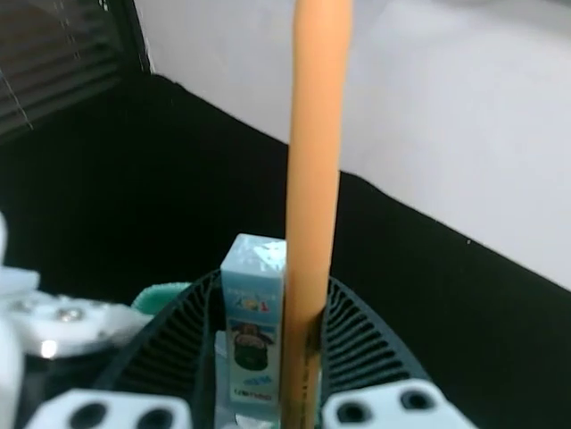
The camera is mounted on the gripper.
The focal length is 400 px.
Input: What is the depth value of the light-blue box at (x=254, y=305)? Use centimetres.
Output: 11.5 cm
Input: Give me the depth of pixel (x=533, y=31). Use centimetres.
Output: 27.0 cm
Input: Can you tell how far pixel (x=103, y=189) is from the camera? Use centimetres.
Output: 50.5 cm
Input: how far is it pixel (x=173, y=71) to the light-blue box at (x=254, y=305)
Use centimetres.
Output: 59.3 cm
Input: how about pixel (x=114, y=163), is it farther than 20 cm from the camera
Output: Yep
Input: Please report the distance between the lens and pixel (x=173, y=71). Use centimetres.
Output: 63.3 cm
